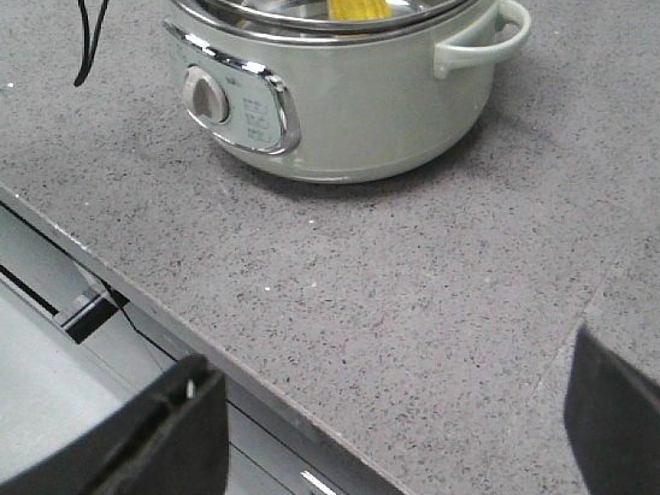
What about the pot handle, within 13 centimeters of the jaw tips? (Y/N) N.
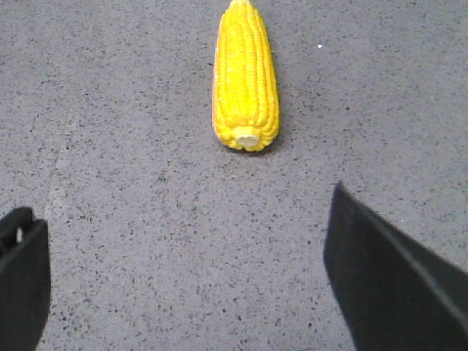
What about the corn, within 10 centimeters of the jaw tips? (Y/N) N.
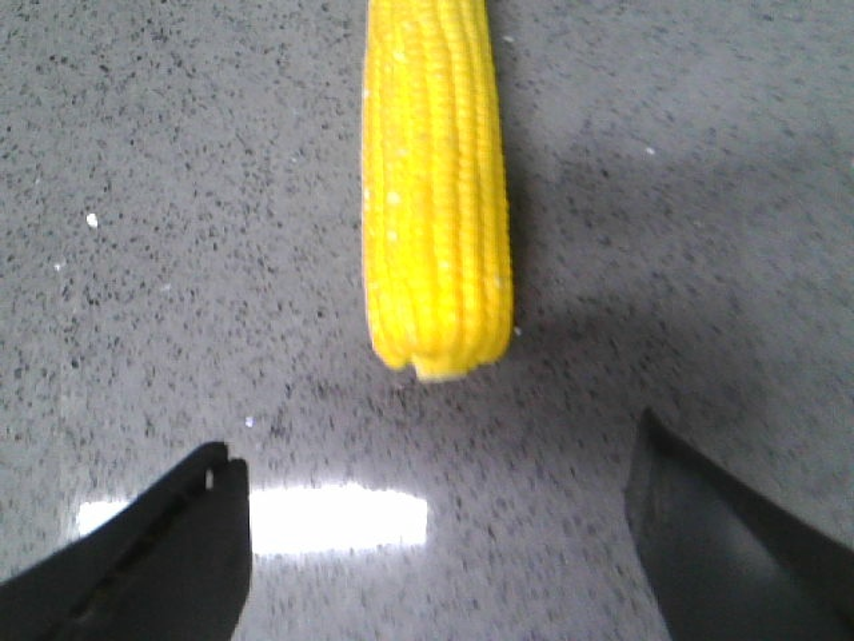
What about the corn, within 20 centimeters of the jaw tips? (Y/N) Y.
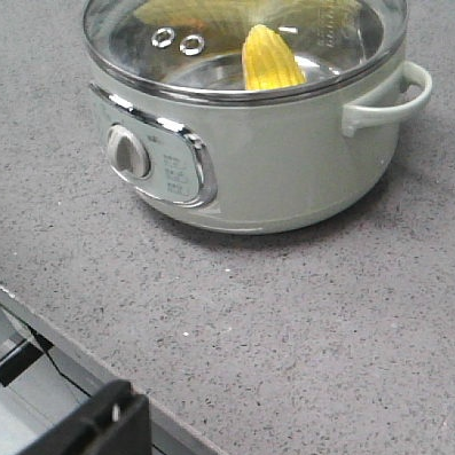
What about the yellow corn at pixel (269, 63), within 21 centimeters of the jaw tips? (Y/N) N.
